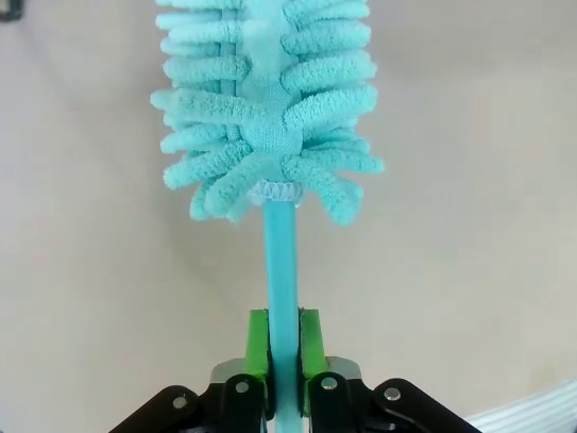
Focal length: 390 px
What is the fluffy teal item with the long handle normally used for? It is used for wiping dust off surfaces.
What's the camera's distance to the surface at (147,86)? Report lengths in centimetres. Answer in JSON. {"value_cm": 21.5}
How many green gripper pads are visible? There are two green gripper pads.
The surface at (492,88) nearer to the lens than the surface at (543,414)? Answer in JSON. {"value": true}
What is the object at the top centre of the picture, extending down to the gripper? A fluffy teal duster
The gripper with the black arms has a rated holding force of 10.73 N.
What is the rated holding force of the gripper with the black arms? 10.73 N
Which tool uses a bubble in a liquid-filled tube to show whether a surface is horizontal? A spirit level
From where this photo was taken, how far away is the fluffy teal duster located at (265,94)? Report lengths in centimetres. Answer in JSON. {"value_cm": 10.6}
